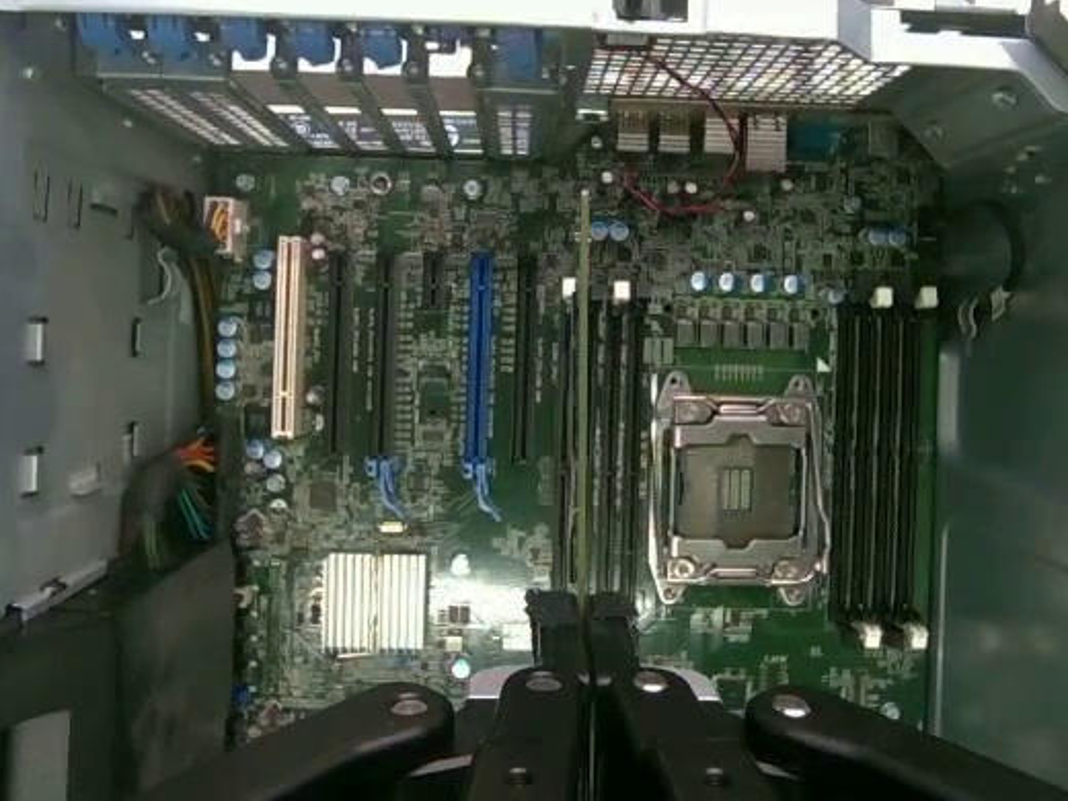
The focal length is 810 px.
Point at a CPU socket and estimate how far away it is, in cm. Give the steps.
Location: (736, 508)
Endpoints: (739, 397), (739, 584)
Apparent size = 584 - 397 = 187 px
Physical size: about 8.3 cm
Depth = focal length * physical size / apparent size = 810 * 8.3 / 187 = 36.0 cm
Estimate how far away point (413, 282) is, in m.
0.357
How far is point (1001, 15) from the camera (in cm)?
23.0
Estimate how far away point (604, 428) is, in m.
0.357
